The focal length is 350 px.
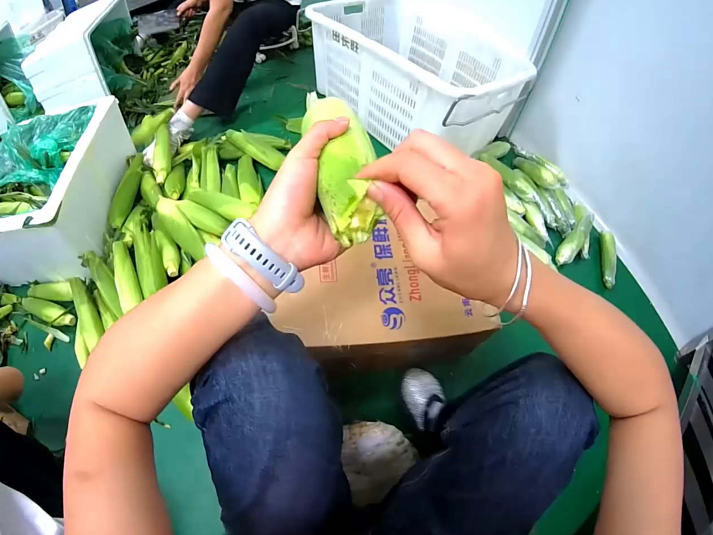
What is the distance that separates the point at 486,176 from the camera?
180 millimetres

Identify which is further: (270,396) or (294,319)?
(294,319)

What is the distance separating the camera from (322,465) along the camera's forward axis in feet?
0.929

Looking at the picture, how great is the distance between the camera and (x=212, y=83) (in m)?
0.930

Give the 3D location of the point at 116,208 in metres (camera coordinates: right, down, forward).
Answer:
(-0.618, -0.151, 0.733)

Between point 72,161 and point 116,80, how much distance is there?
0.721m

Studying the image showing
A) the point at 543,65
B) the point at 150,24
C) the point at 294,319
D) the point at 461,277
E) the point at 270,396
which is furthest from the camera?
the point at 150,24

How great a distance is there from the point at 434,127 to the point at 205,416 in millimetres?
802

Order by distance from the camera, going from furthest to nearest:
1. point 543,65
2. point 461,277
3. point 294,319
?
point 543,65
point 294,319
point 461,277

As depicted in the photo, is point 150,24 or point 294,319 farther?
point 150,24

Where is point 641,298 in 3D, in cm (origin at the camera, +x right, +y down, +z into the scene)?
(100.5, 11.8, 90.7)

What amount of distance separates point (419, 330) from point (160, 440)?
602 millimetres

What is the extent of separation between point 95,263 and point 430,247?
2.507 ft

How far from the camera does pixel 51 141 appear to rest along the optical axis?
56.2 centimetres

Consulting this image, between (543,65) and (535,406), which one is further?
(543,65)

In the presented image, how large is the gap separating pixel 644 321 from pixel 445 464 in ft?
3.729

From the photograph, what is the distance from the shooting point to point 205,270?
222 millimetres

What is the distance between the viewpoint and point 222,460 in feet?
0.828

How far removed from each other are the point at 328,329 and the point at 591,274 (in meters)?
0.959

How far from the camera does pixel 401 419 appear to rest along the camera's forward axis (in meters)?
0.652

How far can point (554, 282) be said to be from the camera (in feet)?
0.759

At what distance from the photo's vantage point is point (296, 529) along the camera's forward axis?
267 mm

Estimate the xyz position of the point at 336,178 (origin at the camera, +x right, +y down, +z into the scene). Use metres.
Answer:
(-0.013, -0.058, 0.222)
